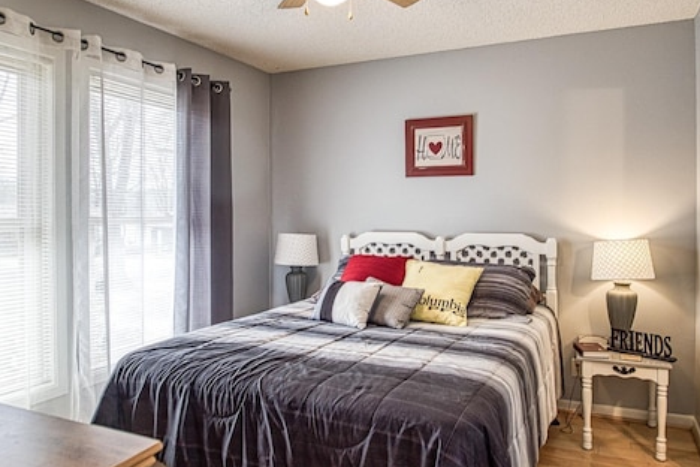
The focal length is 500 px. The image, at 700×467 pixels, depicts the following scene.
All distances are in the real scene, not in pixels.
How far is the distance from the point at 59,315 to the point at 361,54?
276 cm

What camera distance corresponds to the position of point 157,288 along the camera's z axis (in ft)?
11.0

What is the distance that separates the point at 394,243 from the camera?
12.9ft

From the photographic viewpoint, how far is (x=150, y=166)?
330 cm

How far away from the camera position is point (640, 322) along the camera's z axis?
3264 mm

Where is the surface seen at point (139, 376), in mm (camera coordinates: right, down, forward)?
(-871, 593, 2102)

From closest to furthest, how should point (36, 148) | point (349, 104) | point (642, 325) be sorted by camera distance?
point (36, 148), point (642, 325), point (349, 104)

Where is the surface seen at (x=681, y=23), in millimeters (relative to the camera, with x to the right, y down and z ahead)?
(2097, -1328, 3164)

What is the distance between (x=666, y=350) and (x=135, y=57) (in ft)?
12.5

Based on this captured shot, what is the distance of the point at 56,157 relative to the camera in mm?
2773

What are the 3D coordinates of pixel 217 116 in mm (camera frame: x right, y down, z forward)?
(-986, -875, 3790)

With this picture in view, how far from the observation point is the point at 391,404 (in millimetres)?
1676

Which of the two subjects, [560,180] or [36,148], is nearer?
[36,148]

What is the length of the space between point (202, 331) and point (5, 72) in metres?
1.62

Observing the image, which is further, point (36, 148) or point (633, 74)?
point (633, 74)

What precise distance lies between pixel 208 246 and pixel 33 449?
2.82m

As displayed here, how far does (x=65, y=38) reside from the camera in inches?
110

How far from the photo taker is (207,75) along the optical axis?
3.71 meters

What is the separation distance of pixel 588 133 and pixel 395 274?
1630 mm

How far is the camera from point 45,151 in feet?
8.94

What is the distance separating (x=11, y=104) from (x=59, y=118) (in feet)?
0.81

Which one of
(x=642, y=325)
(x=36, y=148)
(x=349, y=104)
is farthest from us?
(x=349, y=104)

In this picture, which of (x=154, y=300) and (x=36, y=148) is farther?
(x=154, y=300)
